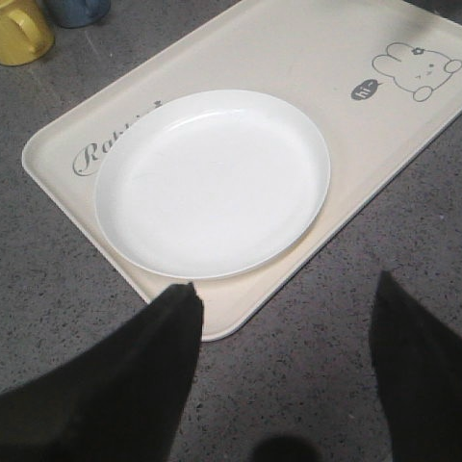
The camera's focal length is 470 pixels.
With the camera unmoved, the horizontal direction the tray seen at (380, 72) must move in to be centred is left.
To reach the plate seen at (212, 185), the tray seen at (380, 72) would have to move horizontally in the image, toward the left.
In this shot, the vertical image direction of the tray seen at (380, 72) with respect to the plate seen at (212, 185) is up.
